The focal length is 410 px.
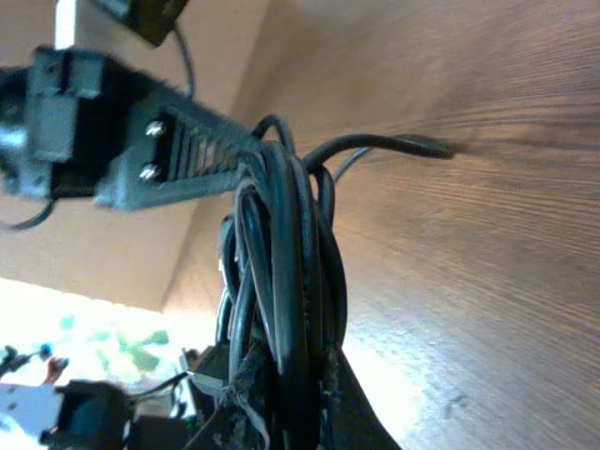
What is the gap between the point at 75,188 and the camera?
0.602 ft

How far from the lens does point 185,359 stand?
586mm

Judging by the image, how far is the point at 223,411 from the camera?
0.064 metres

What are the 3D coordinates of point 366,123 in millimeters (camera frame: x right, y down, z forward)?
(63, -96, 382)

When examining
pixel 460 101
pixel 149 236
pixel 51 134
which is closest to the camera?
pixel 51 134

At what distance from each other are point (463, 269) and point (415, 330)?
0.161ft

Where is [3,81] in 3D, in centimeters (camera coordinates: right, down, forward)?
(-14.0, -6.7, 18.8)

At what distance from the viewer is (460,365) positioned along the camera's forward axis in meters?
0.217

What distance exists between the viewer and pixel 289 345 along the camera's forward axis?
0.083m

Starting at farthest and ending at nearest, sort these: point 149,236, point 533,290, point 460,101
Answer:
point 149,236, point 460,101, point 533,290

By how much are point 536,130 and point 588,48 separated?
4.6 cm

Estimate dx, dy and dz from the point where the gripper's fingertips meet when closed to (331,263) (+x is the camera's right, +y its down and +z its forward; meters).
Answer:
(0.008, -0.025, 0.004)

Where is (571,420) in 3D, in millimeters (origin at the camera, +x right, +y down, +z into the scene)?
(111, 80, 164)

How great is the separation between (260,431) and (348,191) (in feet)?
1.048

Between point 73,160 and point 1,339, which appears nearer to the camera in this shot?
point 73,160

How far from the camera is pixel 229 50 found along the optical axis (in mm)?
916

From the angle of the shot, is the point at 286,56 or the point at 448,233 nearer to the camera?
the point at 448,233

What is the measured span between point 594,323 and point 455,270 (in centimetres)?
7.9

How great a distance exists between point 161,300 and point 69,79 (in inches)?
32.78

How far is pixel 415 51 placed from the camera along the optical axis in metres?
0.345

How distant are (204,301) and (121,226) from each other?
1.119 ft

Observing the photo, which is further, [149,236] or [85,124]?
[149,236]

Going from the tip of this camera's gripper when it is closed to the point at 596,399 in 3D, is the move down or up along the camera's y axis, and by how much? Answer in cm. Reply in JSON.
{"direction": "down", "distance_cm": 3.4}

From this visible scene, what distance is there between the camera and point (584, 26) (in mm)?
212

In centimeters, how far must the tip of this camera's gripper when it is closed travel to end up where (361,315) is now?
21.5

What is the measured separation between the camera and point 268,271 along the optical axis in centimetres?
9.5

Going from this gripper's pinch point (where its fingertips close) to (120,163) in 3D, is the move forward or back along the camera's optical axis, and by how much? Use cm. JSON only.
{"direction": "forward", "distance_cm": 9.6}
